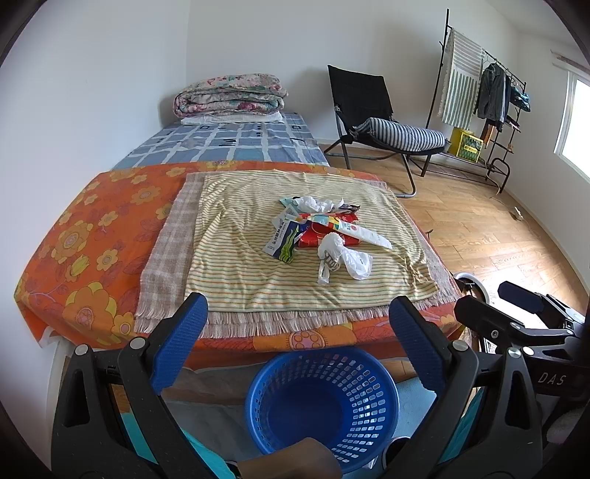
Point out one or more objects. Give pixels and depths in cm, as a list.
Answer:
- striped yellow towel [236,258]: 41.5 cm
- fringed checked cloth [166,258]: 39.2 cm

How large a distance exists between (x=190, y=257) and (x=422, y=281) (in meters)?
0.47

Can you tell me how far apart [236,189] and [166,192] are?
8.68 inches

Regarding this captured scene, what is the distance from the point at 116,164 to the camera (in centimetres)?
80.1

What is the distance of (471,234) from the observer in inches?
45.35

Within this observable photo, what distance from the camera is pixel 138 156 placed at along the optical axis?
860mm

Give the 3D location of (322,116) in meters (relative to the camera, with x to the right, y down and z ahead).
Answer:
(0.230, -1.028, 1.833)

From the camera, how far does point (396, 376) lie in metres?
0.53

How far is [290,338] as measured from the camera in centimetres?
31.7

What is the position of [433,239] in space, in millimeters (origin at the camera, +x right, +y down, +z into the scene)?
(725, 38, 1047)

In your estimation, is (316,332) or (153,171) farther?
(153,171)

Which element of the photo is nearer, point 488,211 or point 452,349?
point 452,349

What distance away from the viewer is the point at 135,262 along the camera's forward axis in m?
0.38

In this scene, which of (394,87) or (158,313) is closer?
(158,313)

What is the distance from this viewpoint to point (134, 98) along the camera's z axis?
0.83 m

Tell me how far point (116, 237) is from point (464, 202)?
2140 mm

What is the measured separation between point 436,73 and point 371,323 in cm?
244.9

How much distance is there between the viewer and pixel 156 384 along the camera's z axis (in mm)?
61
